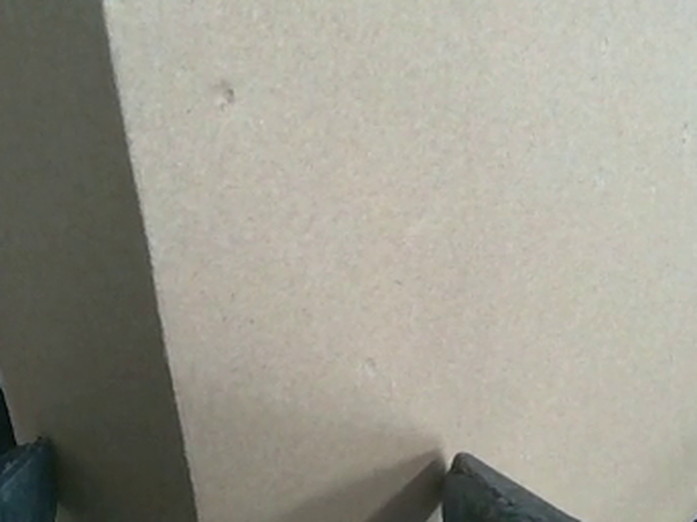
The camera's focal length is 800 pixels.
Q1. How far am I from the cardboard at pixel column 342, row 175, measured at the fingertips? Answer in a sentence.
A1. The distance from the fingertips to the cardboard at pixel column 342, row 175 is 2.4 inches.

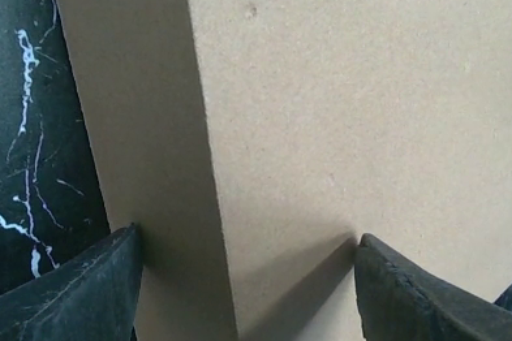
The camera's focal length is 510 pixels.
Q2. How far am I from the cardboard at pixel column 310, row 44, measured at the fingertips? Answer in a sentence.
A2. The distance from the fingertips to the cardboard at pixel column 310, row 44 is 2.4 inches.

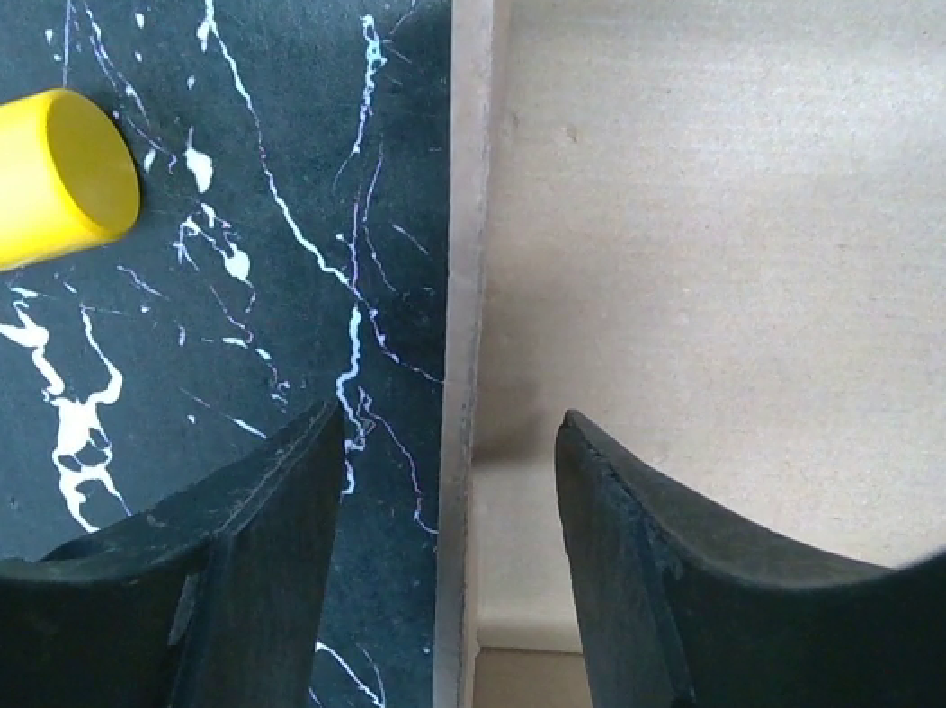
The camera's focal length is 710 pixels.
Q3. How far am I from the yellow cylinder at pixel column 18, row 184, measured at the fingertips? Answer in a sentence.
A3. The distance from the fingertips to the yellow cylinder at pixel column 18, row 184 is 3.6 inches.

